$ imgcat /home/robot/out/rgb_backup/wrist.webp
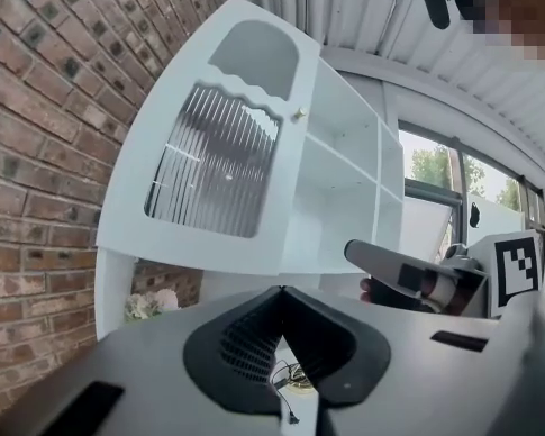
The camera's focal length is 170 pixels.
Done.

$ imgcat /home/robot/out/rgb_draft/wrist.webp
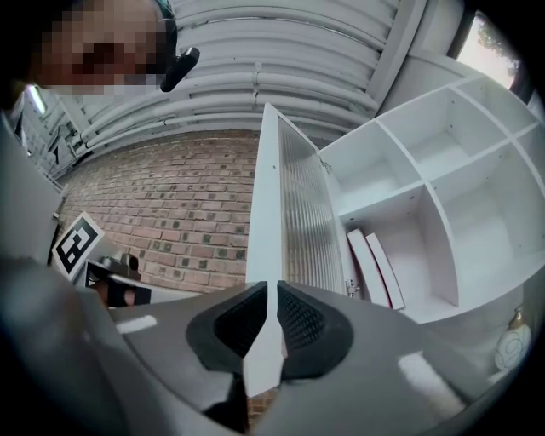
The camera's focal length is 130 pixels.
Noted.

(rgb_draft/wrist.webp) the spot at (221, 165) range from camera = 0.772 metres
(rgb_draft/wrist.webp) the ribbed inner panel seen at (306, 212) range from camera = 0.258 metres
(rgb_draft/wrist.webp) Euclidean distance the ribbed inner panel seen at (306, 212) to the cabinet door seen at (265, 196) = 0.111 metres
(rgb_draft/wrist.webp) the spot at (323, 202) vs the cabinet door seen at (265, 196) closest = the cabinet door seen at (265, 196)
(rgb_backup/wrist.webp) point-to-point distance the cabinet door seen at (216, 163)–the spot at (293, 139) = 0.156 metres
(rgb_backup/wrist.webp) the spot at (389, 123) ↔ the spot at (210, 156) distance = 1.313 metres
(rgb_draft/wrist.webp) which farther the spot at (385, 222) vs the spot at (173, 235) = the spot at (173, 235)
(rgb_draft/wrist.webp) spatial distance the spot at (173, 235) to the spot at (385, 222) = 0.942 metres
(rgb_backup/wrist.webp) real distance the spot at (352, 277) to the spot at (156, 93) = 0.749 metres
